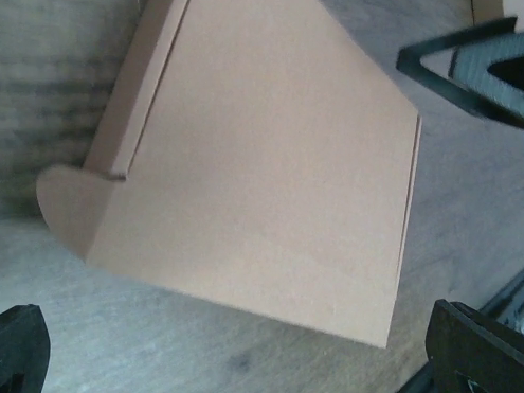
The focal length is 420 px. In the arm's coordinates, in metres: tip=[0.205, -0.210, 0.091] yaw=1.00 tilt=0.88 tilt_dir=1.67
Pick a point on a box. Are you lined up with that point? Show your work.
Box: pixel (244, 182)
Where the gripper would land if it went straight down: (81, 279)
Offset right in the image ≈ 0.054 m
Offset up in the image ≈ 0.037 m
Image right, in the arm's axes = (cos(yaw), sin(yaw)) = (cos(1.00), sin(1.00)) = (0.540, 0.841)
Image up, in the arm's axes = (-sin(yaw), cos(yaw)) = (-0.841, 0.540)
Move = offset right · image right + offset up · image up = 0.054 · (0.540, 0.841) + 0.037 · (-0.841, 0.540) = (-0.002, 0.065) m
New position = tip + move = (0.205, -0.210) + (-0.002, 0.065) = (0.203, -0.145) m
Length of the move = √((-0.002)² + 0.065²) = 0.065 m
Lined up (within 0.02 m)? 0.065 ≥ 0.02, so no
